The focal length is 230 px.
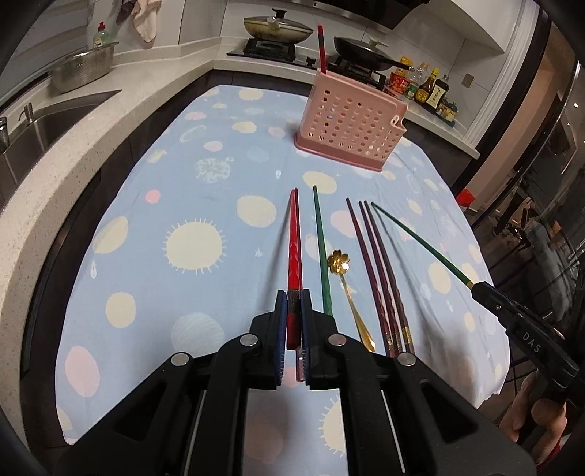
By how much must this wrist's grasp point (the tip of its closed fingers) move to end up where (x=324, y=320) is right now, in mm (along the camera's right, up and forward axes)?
(13, 1, -43)

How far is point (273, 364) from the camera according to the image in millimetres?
64

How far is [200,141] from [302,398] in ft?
1.22

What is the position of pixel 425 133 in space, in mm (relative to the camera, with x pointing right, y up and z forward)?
(595, 467, 809)

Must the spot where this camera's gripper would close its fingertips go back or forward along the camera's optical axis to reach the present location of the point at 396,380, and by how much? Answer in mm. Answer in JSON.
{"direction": "back", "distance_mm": 78}

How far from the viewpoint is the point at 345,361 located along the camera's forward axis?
0.06 metres

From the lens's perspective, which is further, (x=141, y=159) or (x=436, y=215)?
(x=436, y=215)

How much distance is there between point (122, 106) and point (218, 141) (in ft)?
0.66

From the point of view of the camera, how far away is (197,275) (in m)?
0.20

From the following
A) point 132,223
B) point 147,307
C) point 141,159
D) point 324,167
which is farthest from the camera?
point 324,167

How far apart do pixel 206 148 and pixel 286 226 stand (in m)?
0.19

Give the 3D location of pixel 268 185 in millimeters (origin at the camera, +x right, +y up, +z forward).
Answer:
(-33, 72, 302)

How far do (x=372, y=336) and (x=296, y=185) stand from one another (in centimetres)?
22.3

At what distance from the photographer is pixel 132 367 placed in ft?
0.43

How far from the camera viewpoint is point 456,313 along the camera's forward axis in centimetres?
25.6

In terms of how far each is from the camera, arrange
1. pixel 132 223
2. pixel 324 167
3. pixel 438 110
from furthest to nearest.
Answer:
1. pixel 438 110
2. pixel 324 167
3. pixel 132 223

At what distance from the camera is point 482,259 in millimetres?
365

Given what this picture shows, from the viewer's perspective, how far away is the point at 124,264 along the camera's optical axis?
18.0 centimetres

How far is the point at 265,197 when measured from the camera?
0.28 m

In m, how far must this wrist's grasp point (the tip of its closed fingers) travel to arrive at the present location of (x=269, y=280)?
0.09

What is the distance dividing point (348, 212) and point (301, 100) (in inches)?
14.63

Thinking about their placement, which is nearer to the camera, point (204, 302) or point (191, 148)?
point (204, 302)

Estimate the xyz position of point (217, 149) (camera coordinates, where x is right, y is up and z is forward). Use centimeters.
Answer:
(-11.8, 13.7, 31.8)

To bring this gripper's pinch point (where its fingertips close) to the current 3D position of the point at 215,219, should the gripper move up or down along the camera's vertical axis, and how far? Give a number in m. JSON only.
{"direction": "up", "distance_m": 0.055}

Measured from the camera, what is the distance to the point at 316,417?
0.486 feet

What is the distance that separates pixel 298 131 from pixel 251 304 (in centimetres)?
32.3
